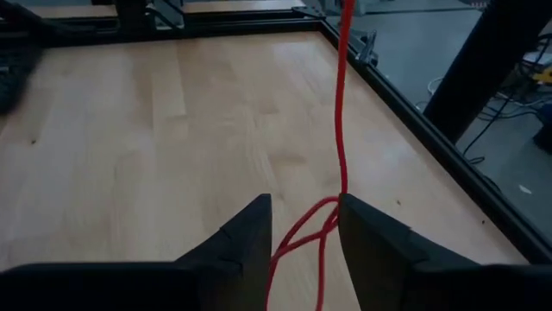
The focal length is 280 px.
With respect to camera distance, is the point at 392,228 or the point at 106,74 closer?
the point at 392,228

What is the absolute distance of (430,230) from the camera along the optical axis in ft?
0.96

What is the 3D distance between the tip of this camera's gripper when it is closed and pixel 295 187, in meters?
0.21

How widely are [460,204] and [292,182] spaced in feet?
0.64

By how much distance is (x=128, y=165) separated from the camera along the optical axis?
1.038 feet

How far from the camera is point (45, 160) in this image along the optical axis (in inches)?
12.24

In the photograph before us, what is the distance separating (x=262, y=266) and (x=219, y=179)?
23.8 centimetres

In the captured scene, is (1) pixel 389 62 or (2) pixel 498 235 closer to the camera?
(2) pixel 498 235

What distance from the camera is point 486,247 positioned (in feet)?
0.93

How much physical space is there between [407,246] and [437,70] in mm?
2575

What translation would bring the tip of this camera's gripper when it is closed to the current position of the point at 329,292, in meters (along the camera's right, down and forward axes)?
(0.034, 0.099, 0.132)

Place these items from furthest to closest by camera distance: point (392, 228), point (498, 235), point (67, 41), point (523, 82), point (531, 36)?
point (523, 82), point (531, 36), point (67, 41), point (498, 235), point (392, 228)

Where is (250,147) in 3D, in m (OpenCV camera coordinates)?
(-0.035, -0.012, 0.352)

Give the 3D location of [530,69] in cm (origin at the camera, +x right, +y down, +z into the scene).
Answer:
(171.7, -59.3, 189.5)

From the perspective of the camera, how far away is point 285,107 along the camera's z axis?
0.41 meters

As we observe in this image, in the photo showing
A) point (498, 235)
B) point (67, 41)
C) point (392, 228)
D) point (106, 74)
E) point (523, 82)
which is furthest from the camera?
point (523, 82)

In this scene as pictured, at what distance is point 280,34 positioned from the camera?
577 mm

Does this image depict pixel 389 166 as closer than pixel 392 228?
No

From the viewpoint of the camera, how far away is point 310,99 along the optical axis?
0.43 metres

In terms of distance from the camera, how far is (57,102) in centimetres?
37.7

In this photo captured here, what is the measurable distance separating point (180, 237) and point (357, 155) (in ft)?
0.75

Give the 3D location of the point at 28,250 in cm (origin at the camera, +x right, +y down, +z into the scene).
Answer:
(-21.9, 8.3, 24.3)

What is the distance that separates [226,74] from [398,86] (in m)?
1.86

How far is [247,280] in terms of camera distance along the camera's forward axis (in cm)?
6.3

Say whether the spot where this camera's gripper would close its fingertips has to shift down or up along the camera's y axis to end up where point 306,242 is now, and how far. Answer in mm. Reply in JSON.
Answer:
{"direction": "down", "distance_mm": 63}

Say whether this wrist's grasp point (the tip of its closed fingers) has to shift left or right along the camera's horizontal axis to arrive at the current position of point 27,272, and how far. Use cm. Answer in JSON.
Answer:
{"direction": "left", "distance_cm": 4.2}

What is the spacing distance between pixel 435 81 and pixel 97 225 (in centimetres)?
235.4
